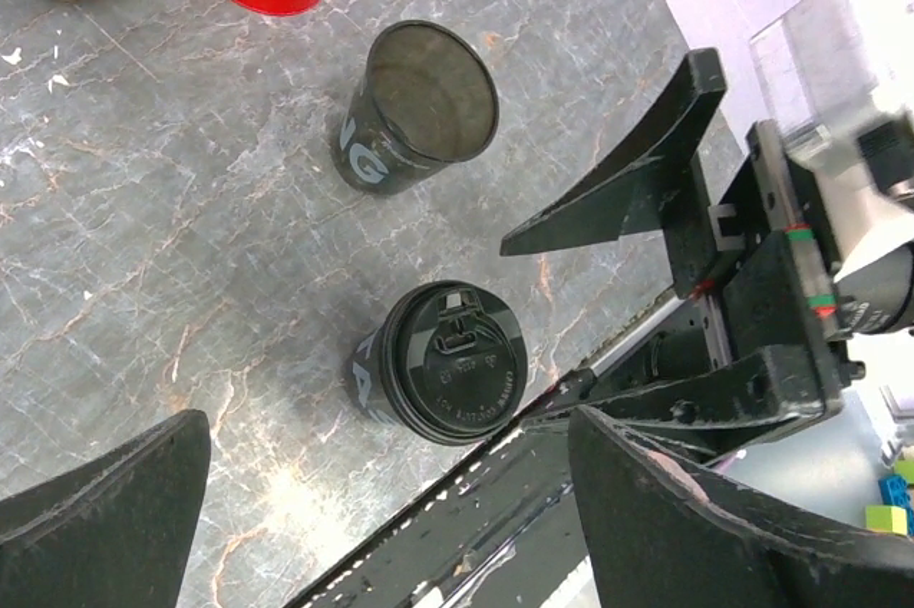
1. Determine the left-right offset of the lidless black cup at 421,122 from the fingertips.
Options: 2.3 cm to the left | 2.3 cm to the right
2.3 cm to the right
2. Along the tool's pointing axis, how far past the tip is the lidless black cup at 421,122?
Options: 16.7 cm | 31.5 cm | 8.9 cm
31.5 cm
